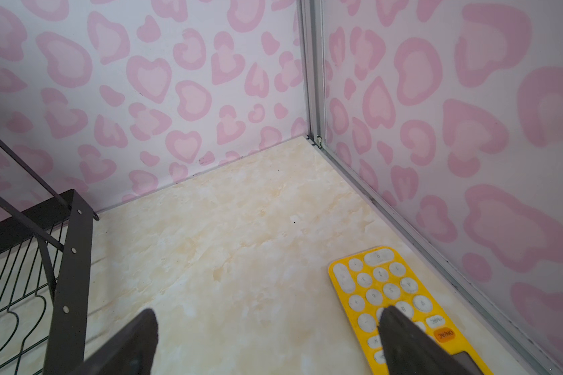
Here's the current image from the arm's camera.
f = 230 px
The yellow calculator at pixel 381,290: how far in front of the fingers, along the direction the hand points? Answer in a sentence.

Along where the gripper points, the separation between its tips and the yellow calculator at pixel 381,290 is 0.108 metres.

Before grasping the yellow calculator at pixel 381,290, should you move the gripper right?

Yes

